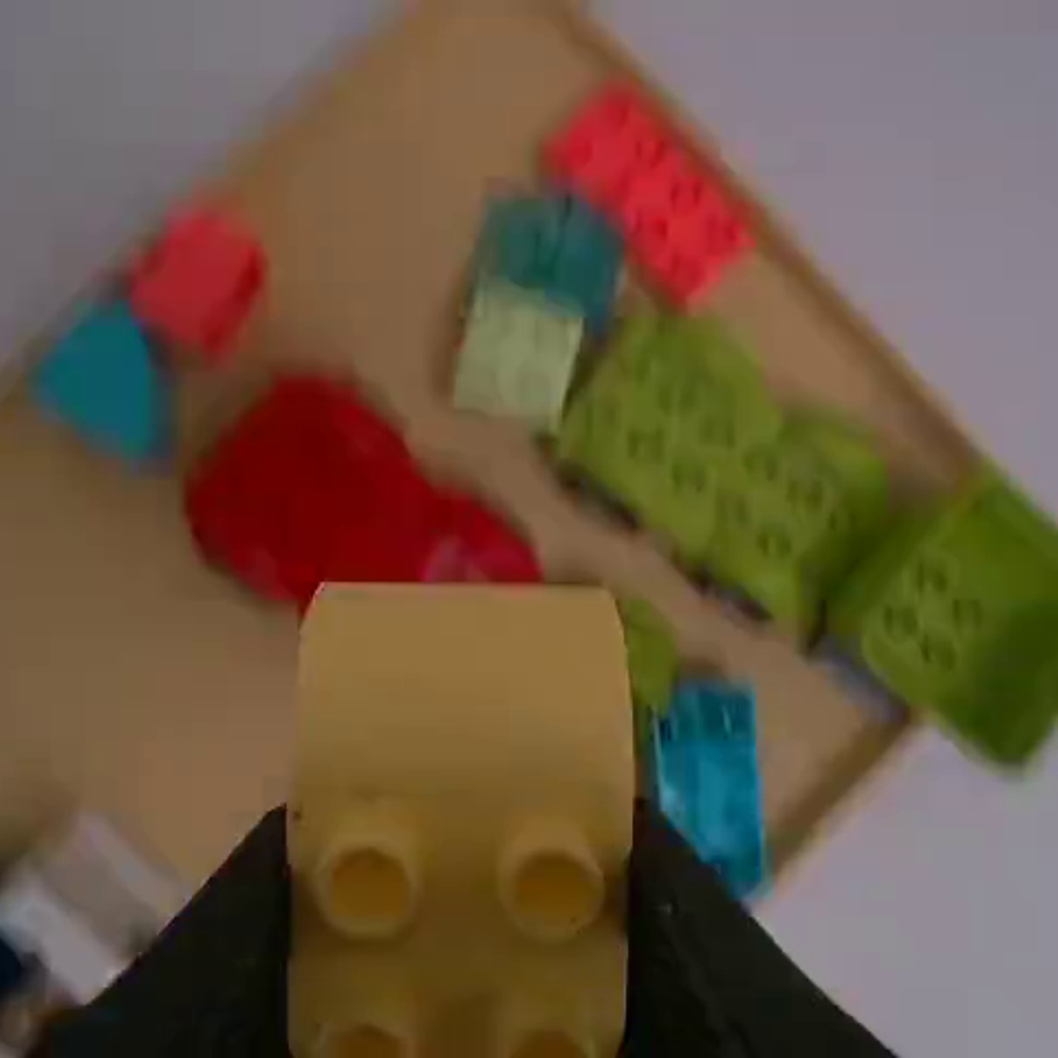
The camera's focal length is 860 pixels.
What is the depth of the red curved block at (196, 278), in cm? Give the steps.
Actual span ≈ 3.5 cm
Endpoints: (163, 340), (228, 222)
Span in the image = sqrt((228 - 163)^2 + (340 - 222)^2) = 135 px
Distance = focal length * actual span / span in the image = 860 * 3.5 / 135 = 22.3 cm
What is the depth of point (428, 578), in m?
0.23
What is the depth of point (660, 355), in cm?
24.4
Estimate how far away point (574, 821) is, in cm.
8.2
